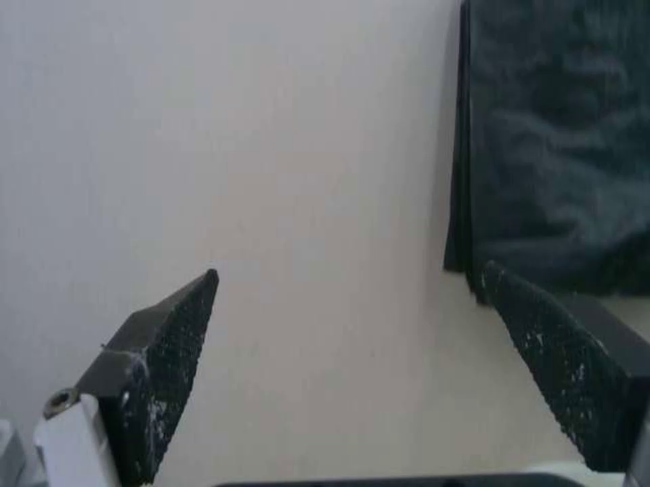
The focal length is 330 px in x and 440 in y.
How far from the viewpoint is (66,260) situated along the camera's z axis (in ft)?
1.484

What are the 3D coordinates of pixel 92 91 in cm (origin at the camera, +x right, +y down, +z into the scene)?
(-28.7, -14.4, 40.3)

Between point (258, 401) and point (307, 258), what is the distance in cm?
19.5

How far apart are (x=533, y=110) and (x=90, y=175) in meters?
0.539

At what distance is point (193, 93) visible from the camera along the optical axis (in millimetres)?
393

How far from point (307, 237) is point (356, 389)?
7.71 inches

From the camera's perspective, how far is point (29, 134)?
0.421 meters

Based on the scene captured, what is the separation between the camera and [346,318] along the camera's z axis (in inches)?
18.64

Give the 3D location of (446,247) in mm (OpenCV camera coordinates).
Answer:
(150, 1, 404)

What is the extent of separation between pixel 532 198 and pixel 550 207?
0.019 metres

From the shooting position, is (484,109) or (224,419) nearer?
(484,109)

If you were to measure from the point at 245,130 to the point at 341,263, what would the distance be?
7.04 inches

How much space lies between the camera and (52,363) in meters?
0.487

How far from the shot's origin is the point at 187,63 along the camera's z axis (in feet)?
1.268

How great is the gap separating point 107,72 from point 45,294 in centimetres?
25.9

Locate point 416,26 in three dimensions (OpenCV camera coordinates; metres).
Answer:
(0.103, -0.184, 0.365)

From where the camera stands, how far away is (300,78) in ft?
1.247

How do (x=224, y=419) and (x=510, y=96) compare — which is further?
(x=224, y=419)

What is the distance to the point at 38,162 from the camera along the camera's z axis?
16.80 inches

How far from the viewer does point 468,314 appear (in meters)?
0.462
